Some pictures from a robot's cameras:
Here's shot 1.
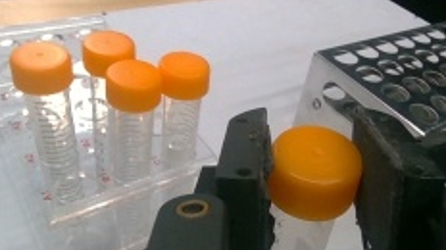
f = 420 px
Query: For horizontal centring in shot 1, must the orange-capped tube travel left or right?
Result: right
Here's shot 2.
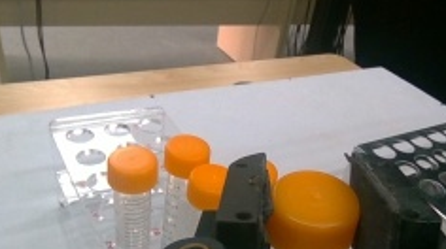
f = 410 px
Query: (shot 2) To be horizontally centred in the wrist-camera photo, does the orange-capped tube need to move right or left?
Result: left
